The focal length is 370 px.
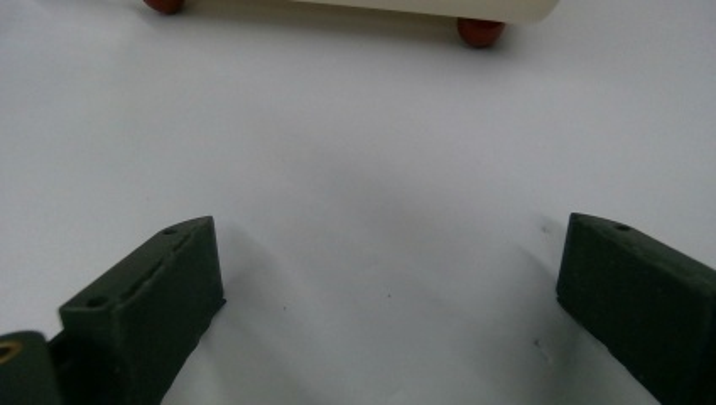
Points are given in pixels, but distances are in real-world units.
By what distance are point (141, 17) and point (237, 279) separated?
14.1 cm

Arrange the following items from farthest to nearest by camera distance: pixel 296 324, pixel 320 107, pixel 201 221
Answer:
pixel 320 107 → pixel 296 324 → pixel 201 221

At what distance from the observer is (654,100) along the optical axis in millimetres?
153

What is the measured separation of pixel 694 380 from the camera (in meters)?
0.064

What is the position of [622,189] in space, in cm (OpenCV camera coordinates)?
(9.9, -0.5, 13.6)

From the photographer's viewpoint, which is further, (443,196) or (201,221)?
(443,196)

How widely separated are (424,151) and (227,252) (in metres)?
0.082

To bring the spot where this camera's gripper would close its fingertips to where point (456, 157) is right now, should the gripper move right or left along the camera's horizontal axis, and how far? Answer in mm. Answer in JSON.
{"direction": "right", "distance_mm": 30}

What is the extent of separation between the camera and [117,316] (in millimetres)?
59

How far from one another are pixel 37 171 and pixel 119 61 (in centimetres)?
5.8

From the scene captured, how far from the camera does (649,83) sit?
0.516 ft

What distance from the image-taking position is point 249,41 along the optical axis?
0.550 feet

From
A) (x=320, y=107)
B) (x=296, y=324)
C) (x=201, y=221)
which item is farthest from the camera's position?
(x=320, y=107)

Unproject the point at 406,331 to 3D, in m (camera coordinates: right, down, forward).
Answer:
(0.016, 0.041, 0.117)

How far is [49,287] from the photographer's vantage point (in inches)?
4.49

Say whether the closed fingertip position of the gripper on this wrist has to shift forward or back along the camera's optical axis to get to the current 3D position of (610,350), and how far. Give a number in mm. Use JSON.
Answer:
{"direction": "back", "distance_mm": 31}

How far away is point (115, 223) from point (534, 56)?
18.5 centimetres

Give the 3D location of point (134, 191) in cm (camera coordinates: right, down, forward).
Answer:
(-8.4, -0.5, 13.7)

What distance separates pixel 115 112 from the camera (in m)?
0.152

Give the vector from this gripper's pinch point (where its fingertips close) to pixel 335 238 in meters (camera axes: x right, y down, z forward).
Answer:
(-0.016, 0.004, 0.016)

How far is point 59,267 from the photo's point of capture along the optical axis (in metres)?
0.125

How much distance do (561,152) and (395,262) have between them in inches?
3.13

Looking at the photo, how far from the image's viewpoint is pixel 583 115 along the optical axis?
5.90 inches

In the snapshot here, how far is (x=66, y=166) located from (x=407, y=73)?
143 mm

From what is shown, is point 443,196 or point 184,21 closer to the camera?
point 443,196

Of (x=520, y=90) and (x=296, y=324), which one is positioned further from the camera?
(x=520, y=90)

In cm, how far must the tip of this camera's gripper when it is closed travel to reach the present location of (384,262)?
1.8
